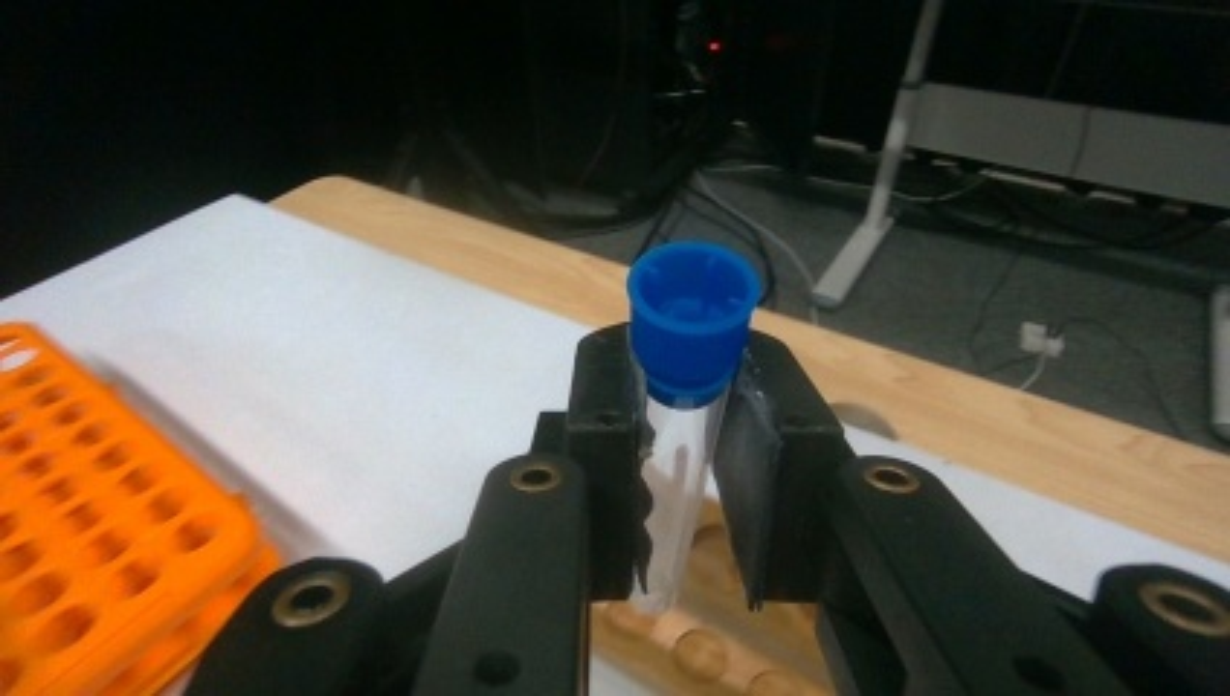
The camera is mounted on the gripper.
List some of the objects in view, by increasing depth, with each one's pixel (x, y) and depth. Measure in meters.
- orange tube rack: [120, 561]; 0.233 m
- white power plug: [1037, 337]; 1.333 m

